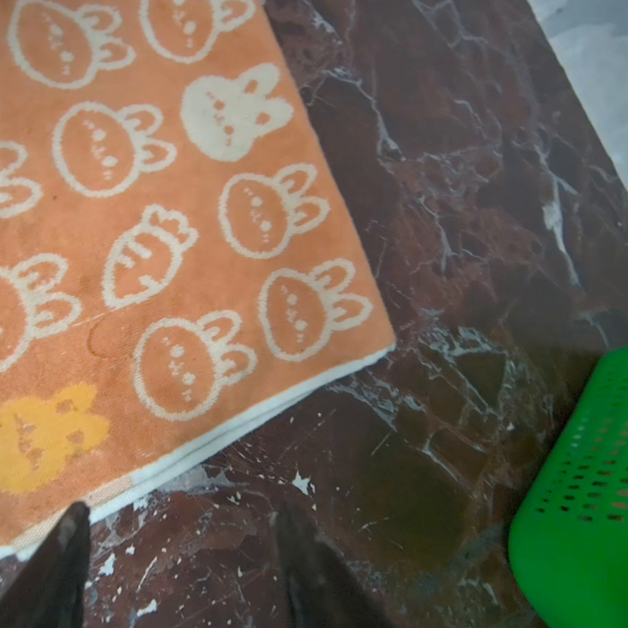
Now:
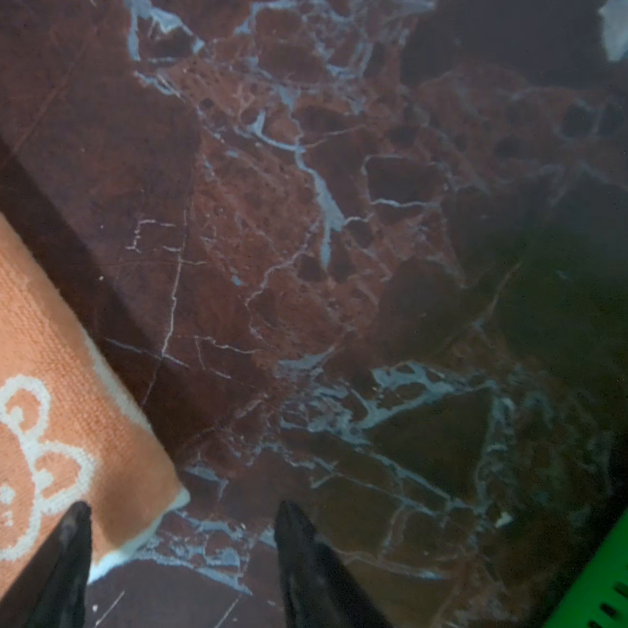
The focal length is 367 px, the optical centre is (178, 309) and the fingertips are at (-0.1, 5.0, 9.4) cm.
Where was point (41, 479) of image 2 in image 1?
[336, 312]
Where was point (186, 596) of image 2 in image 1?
[366, 421]
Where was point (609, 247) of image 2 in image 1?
[549, 305]
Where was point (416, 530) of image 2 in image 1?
[473, 420]
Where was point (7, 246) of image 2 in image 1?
[342, 202]
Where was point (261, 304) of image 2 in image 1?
[415, 277]
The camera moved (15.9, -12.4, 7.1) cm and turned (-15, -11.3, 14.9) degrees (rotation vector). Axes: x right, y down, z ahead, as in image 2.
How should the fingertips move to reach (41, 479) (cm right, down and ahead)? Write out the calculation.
Match in image 1: (336, 312)
Lens distortion: small
Without the rotation = (336, 312) rotated by (15, 11.3, -14.9) degrees = (423, 150)
Disparity in x = 423 - 41 = 382 px
Pixels from centre = 423 - 178 = 245 px
Depth = (focal length * move right - pixels from centre * move ahead) / disparity = (367 * 15.9 - 245 * 7.1) / 382 = (5835.3 - 1739.5) / 382 = 4095.8 / 382 = 10.7 cm
Right of the camera ≈ -4.0 cm
Down from the camera ≈ 4.6 cm
From the fingertips = (right, down, depth) - fingertips = (-4.0, 4.6, 10.7) - (-0.1, 5.0, 9.4) = (-3.9, -0.4, 1.3) cm
Is that point where the fingertips would close? maybe
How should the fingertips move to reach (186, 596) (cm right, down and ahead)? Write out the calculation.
Match in image 1: (366, 421)
Lens distortion: small
Without the rotation = (366, 421) rotated by (15, 11.3, -14.9) degrees = (474, 264)
Disparity in y = 264 - 596 = -332 px
Pixels from centre = 264 - 309 = -45 px
Depth = (focal length * move down - pixels from centre * move ahead) / disparity = (367 * (-12.4) - (-45) * 7.1) / (-332) = (-4550.8 - (-319.5)) / (-332) = -4231.3 / (-332) = 12.7 cm
Right of the camera ≈ 0.3 cm
Down from the camera ≈ 9.3 cm
From the fingertips = (right, down, depth) - fingertips = (0.3, 9.3, 12.7) - (-0.1, 5.0, 9.4) = (0.4, 4.3, 3.3) cm
Is that point where the fingertips would close? no
